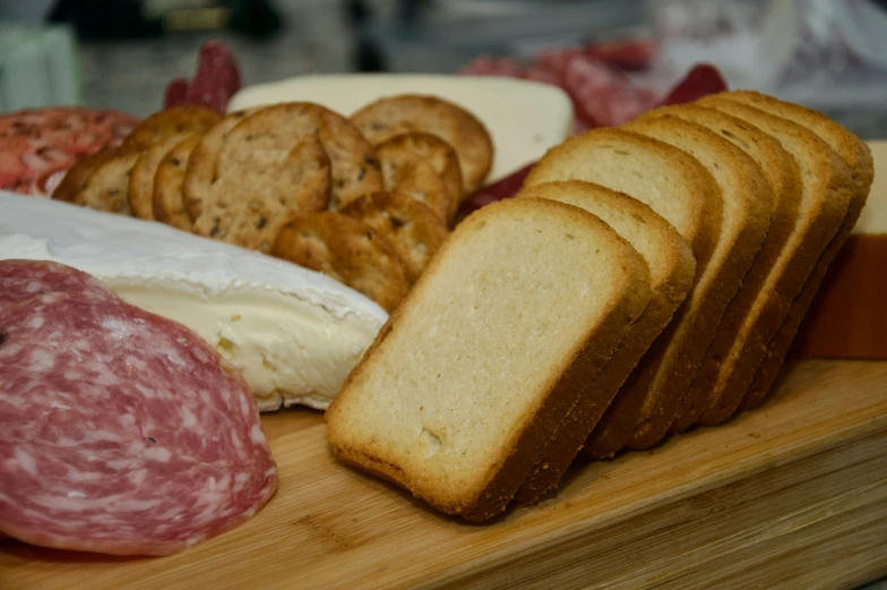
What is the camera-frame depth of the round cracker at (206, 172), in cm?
45.6
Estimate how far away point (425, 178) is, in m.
0.468
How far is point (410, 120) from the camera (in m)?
0.505
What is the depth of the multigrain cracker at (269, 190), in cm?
44.7
